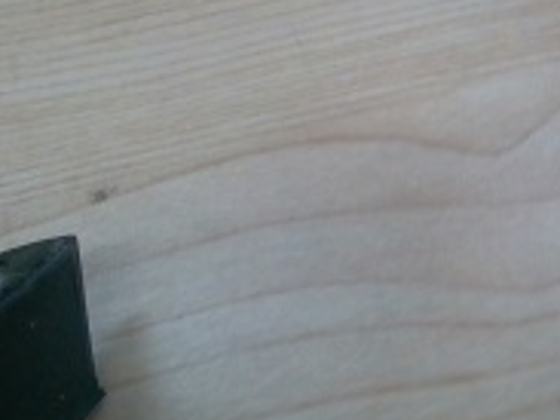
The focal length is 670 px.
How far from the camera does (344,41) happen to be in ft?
0.413

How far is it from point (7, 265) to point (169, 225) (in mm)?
34

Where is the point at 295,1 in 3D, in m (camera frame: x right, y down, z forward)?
(0.003, -0.040, 0.132)

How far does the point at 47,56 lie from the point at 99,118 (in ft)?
0.060

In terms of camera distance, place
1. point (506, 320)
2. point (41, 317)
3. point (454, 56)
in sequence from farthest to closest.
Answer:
point (454, 56)
point (506, 320)
point (41, 317)

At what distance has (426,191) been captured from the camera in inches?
4.33

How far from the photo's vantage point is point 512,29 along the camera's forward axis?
0.124 metres

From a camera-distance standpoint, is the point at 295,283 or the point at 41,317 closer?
the point at 41,317

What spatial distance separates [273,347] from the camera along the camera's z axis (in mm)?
100

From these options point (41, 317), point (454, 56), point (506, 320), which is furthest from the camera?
point (454, 56)

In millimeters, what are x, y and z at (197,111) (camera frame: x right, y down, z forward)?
(-14, -17, 121)

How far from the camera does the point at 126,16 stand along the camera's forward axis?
0.133m

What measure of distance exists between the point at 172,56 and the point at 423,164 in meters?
0.051

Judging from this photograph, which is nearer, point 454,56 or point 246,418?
point 246,418

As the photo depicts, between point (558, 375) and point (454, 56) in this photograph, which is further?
point (454, 56)

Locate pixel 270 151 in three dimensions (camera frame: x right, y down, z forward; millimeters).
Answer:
(-1, -10, 116)

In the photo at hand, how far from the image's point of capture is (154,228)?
11.1cm

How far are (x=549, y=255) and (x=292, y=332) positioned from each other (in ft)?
0.140

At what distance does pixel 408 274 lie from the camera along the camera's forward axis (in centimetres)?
10.3

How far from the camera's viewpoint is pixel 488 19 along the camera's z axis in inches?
4.96

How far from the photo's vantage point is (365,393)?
9.5 centimetres

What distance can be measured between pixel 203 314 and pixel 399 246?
0.033 meters

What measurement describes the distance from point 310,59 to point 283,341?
5.4cm
